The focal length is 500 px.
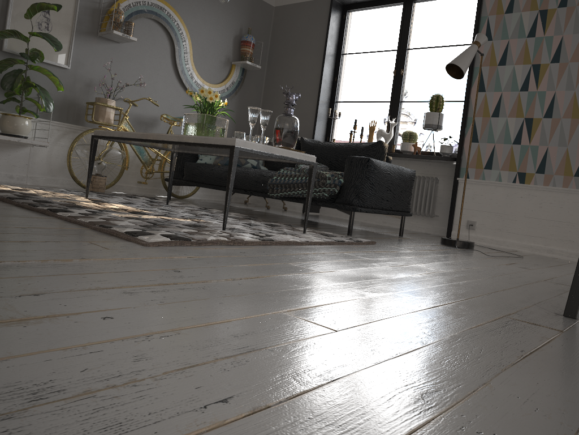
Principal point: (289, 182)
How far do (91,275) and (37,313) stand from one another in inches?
14.6

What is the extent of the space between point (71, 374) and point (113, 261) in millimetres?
846

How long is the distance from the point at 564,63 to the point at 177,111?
386 cm

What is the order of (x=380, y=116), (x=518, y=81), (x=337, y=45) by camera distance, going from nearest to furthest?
(x=518, y=81), (x=337, y=45), (x=380, y=116)

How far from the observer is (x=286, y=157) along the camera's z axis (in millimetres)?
2920

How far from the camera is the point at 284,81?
6.39m

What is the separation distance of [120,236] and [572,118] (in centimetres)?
391

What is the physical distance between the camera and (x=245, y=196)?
21.5 feet

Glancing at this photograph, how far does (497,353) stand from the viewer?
3.52 ft

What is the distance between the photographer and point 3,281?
3.67ft

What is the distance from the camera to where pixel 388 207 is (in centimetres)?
392

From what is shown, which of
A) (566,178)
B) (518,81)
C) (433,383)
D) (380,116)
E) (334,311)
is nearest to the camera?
(433,383)

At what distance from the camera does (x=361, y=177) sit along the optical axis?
3.64 meters

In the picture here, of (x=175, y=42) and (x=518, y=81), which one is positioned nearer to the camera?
(x=518, y=81)

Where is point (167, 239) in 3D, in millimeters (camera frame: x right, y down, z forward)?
(-483, 224, 1985)

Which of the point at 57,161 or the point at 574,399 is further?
the point at 57,161

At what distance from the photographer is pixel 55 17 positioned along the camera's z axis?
4.46m

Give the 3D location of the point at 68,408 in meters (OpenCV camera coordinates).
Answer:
(-0.26, 0.26, 0.59)

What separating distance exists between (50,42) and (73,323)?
382 centimetres

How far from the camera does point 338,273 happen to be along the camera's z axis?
1866 millimetres

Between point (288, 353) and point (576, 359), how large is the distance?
0.68 meters

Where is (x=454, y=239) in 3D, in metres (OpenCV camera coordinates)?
(1.28, 0.44, 3.89)

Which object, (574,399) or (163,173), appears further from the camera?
(163,173)
